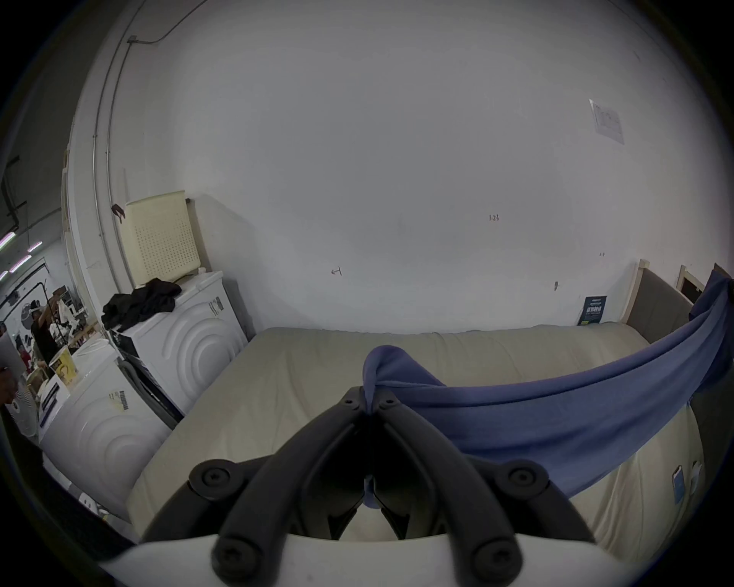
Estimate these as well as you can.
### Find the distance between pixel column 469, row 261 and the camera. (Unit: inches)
About 30.4 inches.

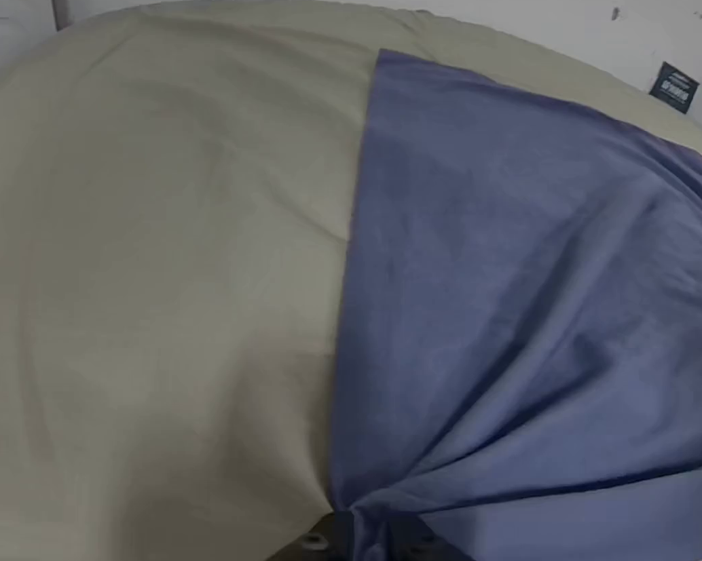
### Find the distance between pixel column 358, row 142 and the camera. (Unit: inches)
About 10.0 inches.

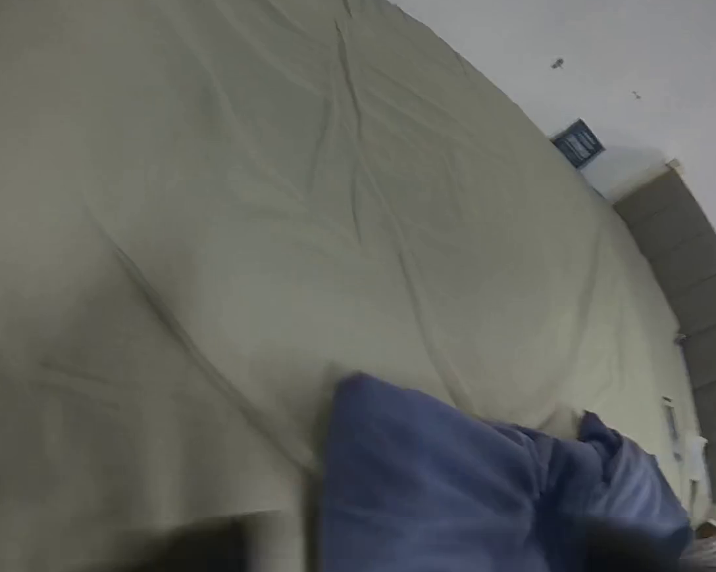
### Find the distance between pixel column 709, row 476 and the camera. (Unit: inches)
About 22.0 inches.

